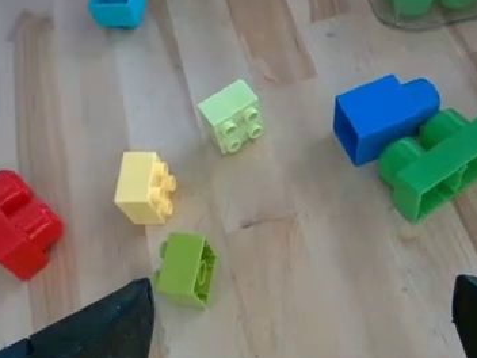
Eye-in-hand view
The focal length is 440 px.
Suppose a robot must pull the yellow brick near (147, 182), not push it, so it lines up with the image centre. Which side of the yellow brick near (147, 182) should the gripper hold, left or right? right
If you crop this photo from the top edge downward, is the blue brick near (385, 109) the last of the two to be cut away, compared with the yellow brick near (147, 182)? no
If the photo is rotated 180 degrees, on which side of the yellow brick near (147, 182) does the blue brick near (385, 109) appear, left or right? left
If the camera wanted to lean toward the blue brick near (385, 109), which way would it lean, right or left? right
